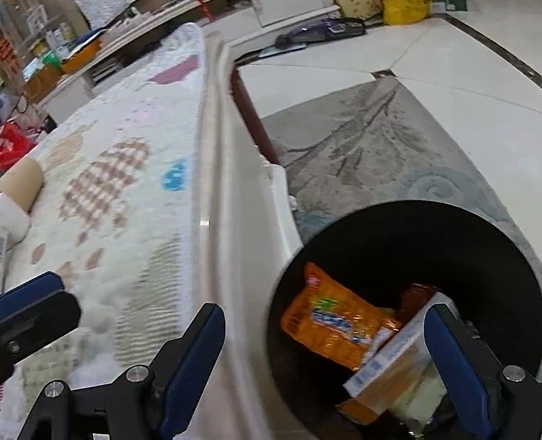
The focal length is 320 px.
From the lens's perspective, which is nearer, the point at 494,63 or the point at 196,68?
the point at 196,68

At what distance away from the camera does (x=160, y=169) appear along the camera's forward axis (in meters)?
0.252

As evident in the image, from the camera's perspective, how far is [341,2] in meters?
1.409

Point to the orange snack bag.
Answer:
(335, 325)

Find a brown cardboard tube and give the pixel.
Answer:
(16, 183)

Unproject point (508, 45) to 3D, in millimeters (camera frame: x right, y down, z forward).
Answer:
(1073, -852, 1014)

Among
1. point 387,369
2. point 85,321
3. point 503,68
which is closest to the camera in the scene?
point 85,321

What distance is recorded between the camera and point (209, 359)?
10.0 cm

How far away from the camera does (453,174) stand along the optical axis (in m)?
0.724

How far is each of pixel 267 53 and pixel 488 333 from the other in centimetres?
168.6

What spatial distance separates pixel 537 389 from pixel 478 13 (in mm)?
2134

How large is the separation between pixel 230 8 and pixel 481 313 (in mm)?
1862

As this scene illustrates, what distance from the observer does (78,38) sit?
65.17 inches

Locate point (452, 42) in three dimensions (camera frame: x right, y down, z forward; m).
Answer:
(0.809, -0.848, 1.137)

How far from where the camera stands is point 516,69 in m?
0.897

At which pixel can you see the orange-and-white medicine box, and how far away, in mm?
(395, 366), 253 mm

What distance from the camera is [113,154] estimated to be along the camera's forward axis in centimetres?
31.0

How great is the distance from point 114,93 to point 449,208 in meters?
0.552

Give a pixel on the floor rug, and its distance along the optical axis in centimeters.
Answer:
(369, 150), 87.6 centimeters

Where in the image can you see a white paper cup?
(9, 214)

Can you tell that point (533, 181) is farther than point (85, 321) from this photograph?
Yes

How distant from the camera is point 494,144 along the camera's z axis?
0.730 metres

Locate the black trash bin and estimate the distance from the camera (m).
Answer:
(523, 273), 0.173 m
